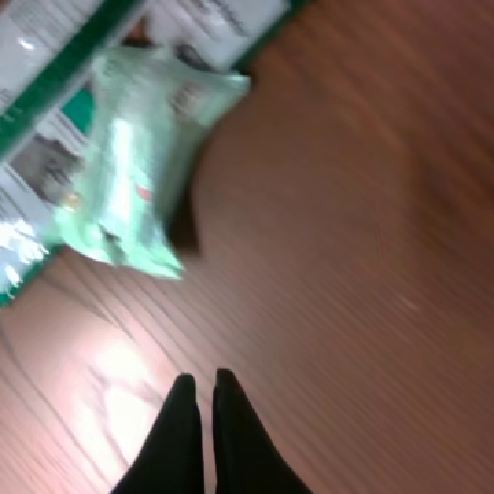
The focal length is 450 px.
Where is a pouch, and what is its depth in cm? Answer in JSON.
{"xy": [137, 165], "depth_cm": 23.5}
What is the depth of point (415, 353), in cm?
24.8
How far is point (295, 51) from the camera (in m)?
0.252
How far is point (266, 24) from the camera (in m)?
0.244
